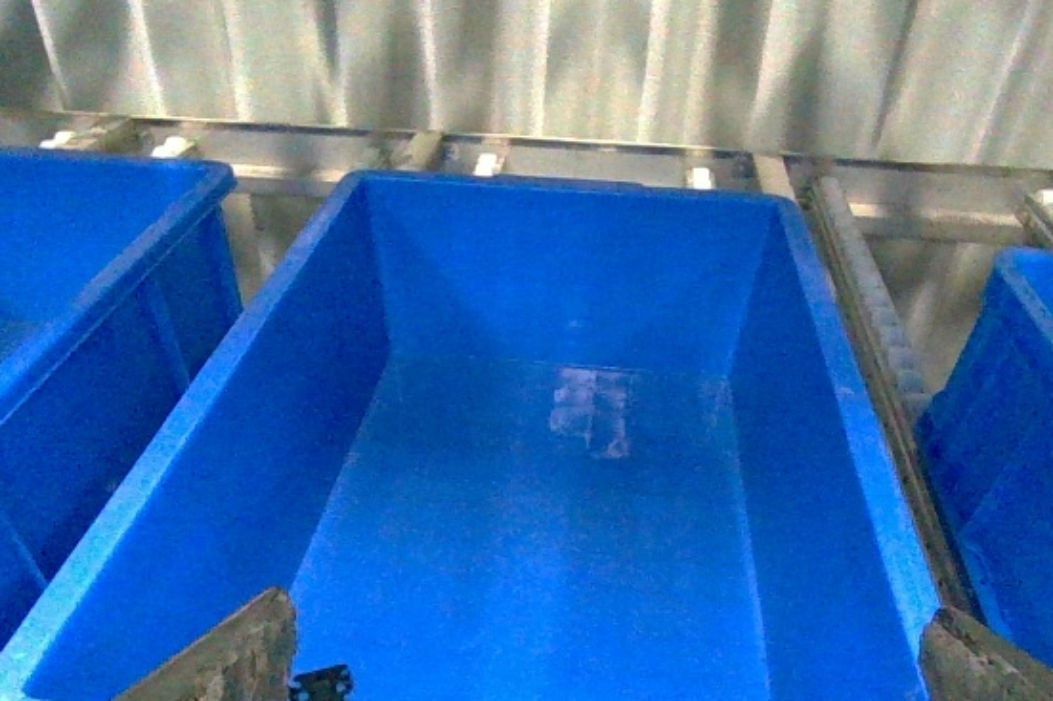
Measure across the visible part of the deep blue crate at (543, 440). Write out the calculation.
Real size ≈ 35.0 cm
Edges: (104, 513), (924, 562)
Size in the image = sqrt((924 - 104)^2 + (562 - 513)^2) = 821 px
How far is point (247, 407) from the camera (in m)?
0.433
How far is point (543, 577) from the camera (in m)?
0.526
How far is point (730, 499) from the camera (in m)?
0.591
